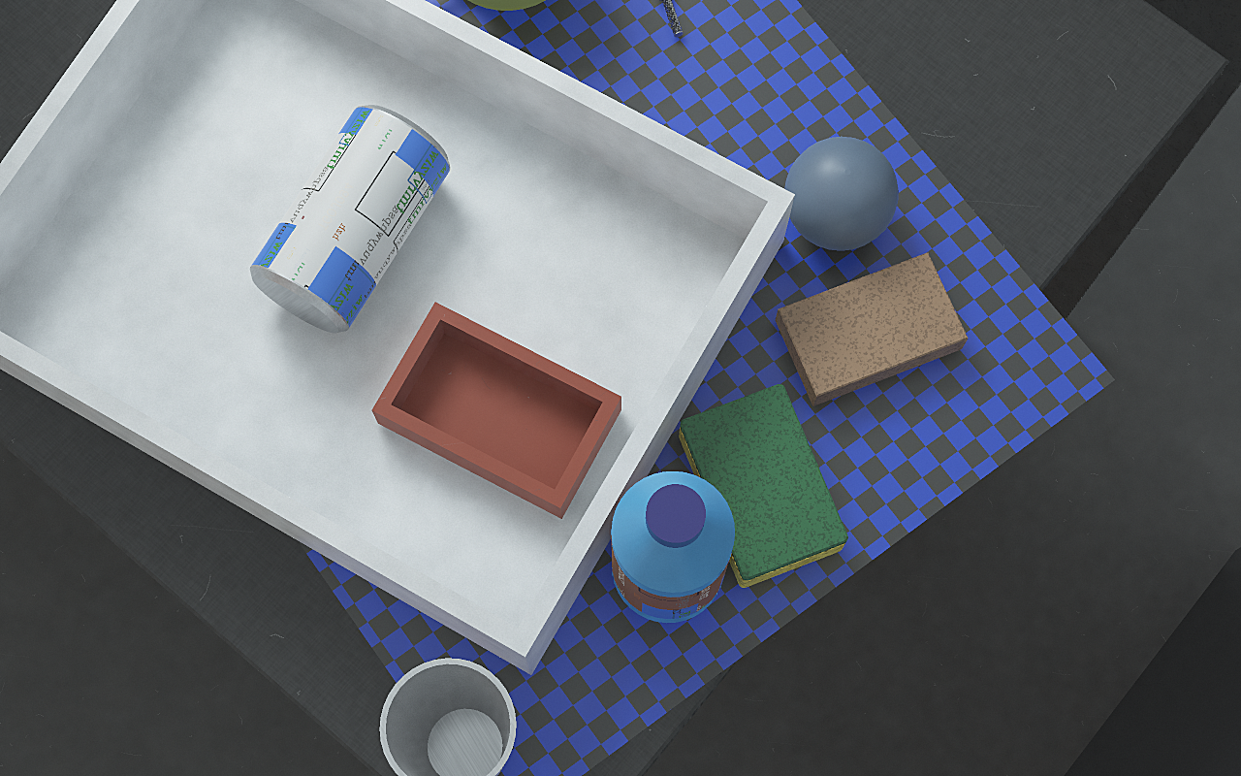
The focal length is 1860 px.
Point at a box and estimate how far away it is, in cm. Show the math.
Position in the image: (871, 329)
Edge pixels: (792, 359), (948, 298)
Span in pixels = √((948 − 792)² + (359 − 298)²) = 168 px
Physical span ≈ 9.9 cm
Depth = focal length × physical span ÷ span in pixels = 1860 × 9.9 ÷ 168 = 109.6 cm
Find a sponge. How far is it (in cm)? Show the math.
Position in the image: (765, 483)
Edge pixels: (729, 402), (796, 568)
Span in pixels = √((796 − 729)² + (568 − 402)²) = 179 px
Physical span ≈ 10.2 cm
Depth = focal length × physical span ÷ span in pixels = 1860 × 10.2 ÷ 179 = 106.0 cm
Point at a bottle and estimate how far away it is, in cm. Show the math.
Position in the image: (671, 546)
Edge pixels: (612, 547), (732, 547)
Span in pixels = 732 − 612 = 120 px
Physical span ≈ 6.2 cm
Depth = focal length × physical span ÷ span in pixels = 1860 × 6.2 ÷ 120 = 96.1 cm
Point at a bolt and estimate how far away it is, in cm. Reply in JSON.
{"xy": [672, 17], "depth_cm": 115.7}
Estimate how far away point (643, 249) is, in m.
1.119
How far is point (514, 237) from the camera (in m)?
1.121
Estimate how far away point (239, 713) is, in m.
1.754
